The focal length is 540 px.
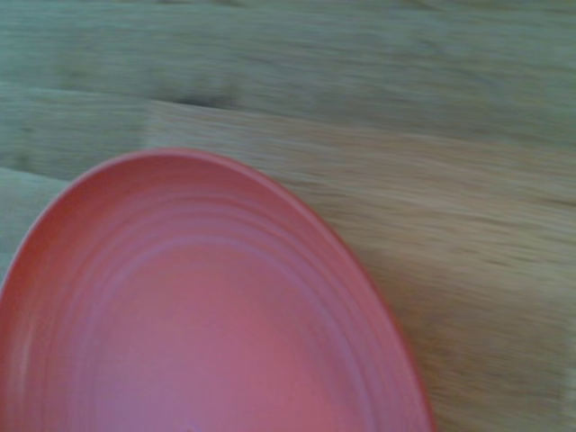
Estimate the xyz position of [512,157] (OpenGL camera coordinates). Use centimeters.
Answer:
(7.7, 2.2, -19.3)

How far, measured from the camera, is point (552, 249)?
0.609ft

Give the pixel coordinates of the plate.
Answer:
[215,315]

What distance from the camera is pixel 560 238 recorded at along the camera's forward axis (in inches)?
7.29

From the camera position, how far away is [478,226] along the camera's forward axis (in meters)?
0.195

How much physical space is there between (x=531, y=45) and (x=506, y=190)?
5.3 cm

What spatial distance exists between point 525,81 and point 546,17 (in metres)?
0.024

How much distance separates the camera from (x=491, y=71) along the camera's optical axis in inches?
7.87

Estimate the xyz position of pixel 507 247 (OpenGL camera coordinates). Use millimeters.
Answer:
(74, -10, -191)

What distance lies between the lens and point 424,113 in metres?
0.207

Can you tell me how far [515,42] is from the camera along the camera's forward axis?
0.198m

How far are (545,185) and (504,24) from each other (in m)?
0.062

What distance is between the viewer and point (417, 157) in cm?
20.6

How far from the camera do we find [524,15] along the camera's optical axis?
0.652 feet
